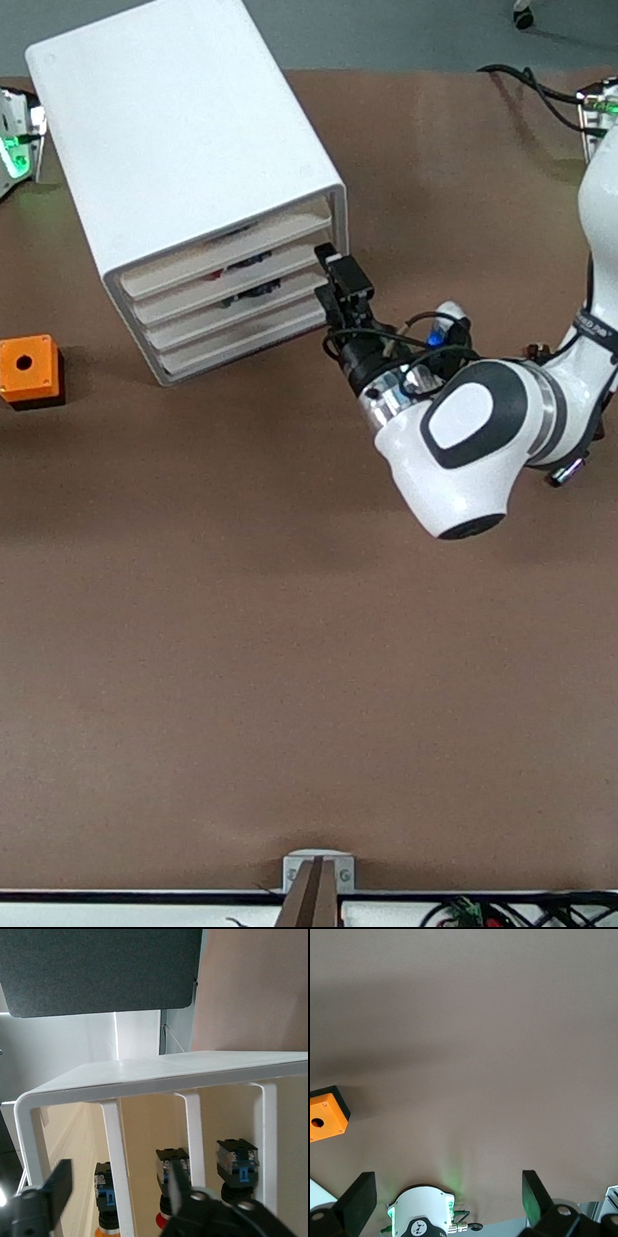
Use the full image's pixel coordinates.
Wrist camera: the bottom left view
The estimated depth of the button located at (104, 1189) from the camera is 0.238 m.
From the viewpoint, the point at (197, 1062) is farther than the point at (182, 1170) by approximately 0.136 m.
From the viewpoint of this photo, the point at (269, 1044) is 0.362 m away.
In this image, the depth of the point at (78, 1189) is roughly 0.313 m.
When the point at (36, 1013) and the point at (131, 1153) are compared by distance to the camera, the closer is the point at (131, 1153).
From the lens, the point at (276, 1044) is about 0.348 m away.
